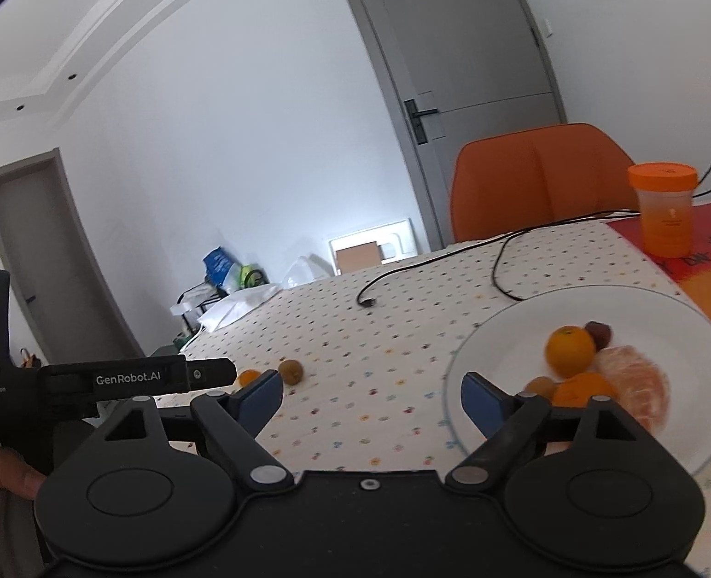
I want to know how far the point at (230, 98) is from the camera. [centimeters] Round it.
169 cm
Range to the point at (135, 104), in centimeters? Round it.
179 cm
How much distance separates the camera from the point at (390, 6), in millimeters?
1306 mm
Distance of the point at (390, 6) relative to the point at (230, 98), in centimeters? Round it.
103 cm
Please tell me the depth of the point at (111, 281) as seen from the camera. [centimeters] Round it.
247 cm
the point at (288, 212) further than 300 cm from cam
no
